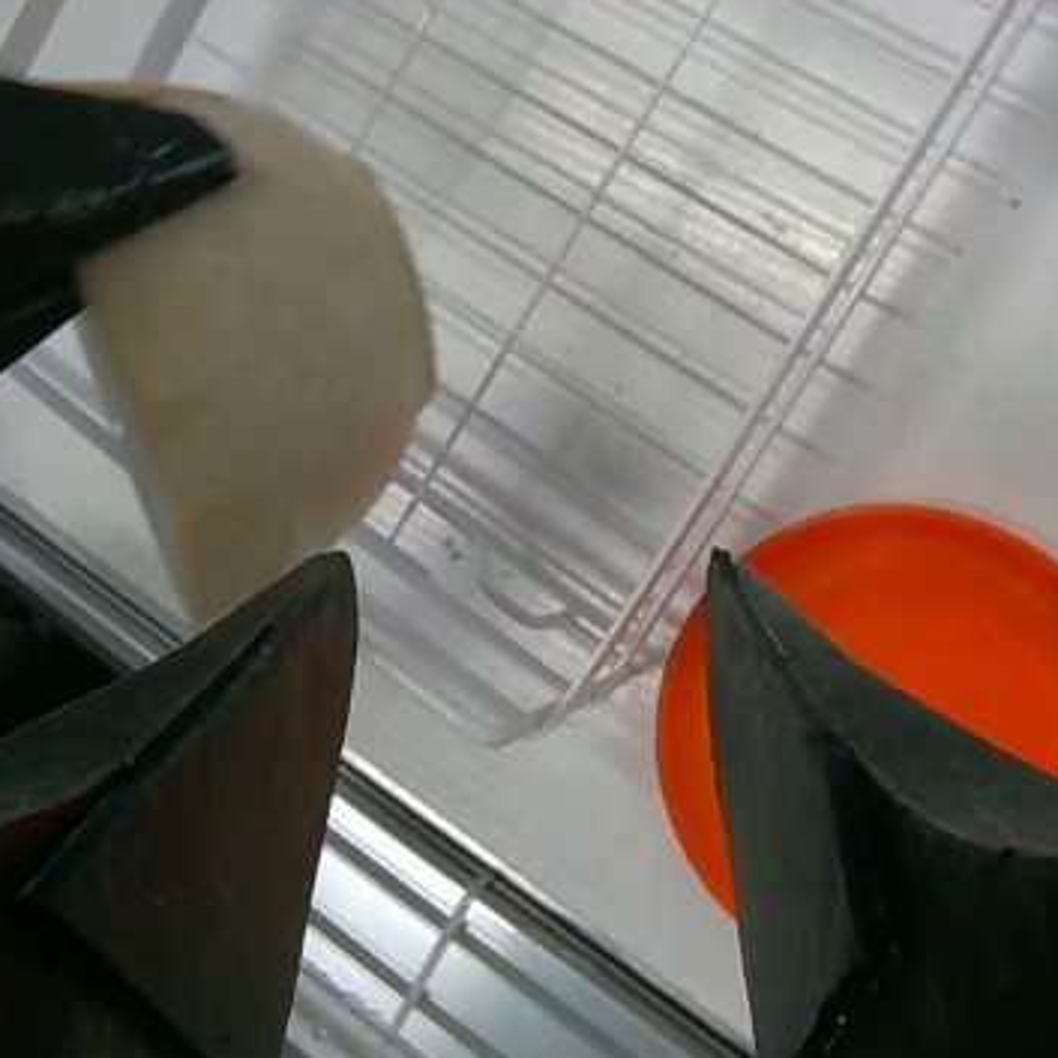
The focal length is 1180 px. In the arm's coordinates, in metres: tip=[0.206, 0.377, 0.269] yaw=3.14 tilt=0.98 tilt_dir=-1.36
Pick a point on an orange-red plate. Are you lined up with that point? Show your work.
Orange-red plate: at (945, 600)
Going straight down, the gripper lands at: (790, 555)
Gap right in the image ≈ 0.049 m
Gap up in the image ≈ -0.014 m
Image right, in the arm's axes = (cos(yaw), sin(yaw)) = (cos(3.14), sin(3.14)) = (-1.000, 0.002)
Image up, in the arm's axes = (-sin(yaw), cos(yaw)) = (-0.002, -1.000)
Move = gap right × image right + gap up × image up = 0.049 × (-1.000, 0.002) + (-0.014) × (-0.002, -1.000) = (-0.049, 0.014) m
New position = tip + move = (0.206, 0.377) + (-0.049, 0.014) = (0.157, 0.391) m
Distance to move = √((-0.049)² + 0.014²) = 0.051 m
Lined up (within 0.02 m)? 0.051 ≥ 0.02, so no
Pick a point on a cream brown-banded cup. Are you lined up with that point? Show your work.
Cream brown-banded cup: at (259, 322)
Going straight down, the gripper lands at: (790, 555)
Gap right in the image ≈ -0.065 m
Gap up in the image ≈ 0.045 m
Image right, in the arm's axes = (cos(yaw), sin(yaw)) = (cos(3.14), sin(3.14)) = (-1.000, 0.002)
Image up, in the arm's axes = (-sin(yaw), cos(yaw)) = (-0.002, -1.000)
Move = gap right × image right + gap up × image up = -0.065 × (-1.000, 0.002) + 0.045 × (-0.002, -1.000) = (0.065, -0.045) m
New position = tip + move = (0.206, 0.377) + (0.065, -0.045) = (0.271, 0.332) m
Distance to move = √(0.065² + (-0.045)²) = 0.079 m
Lined up (within 0.02 m)? 0.079 ≥ 0.02, so no
